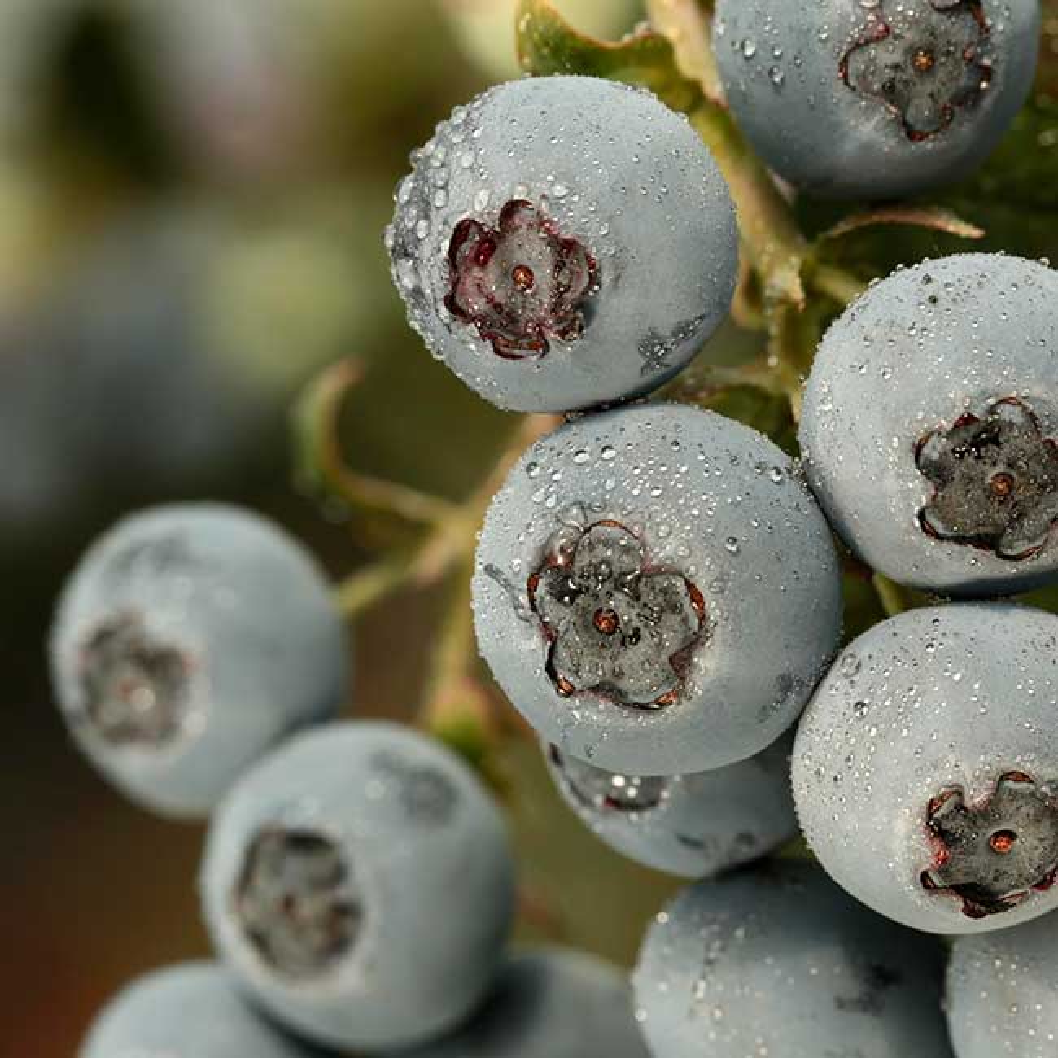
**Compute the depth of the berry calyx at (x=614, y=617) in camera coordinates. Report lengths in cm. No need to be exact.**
The berry calyx at (x=614, y=617) sits about 12cm away.

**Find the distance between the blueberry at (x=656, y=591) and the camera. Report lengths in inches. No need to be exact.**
Close to 5in.

